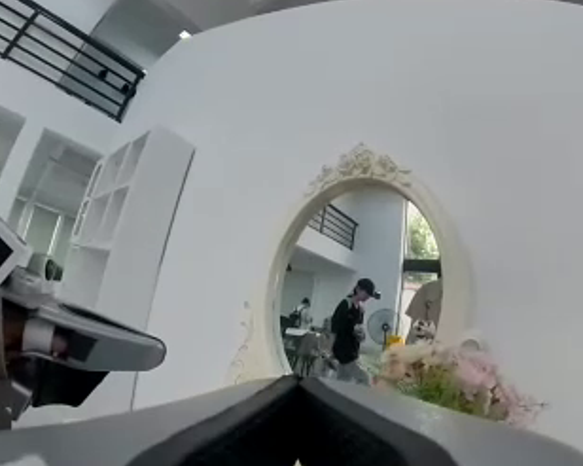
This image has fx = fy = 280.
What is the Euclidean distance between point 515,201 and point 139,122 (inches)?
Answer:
113 inches
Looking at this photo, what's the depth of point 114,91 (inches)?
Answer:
126 inches
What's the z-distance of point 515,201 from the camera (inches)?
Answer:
19 inches
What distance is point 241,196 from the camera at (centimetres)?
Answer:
102 centimetres
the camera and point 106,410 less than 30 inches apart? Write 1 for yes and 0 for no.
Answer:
0
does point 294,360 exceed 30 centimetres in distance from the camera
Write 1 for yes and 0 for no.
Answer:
1
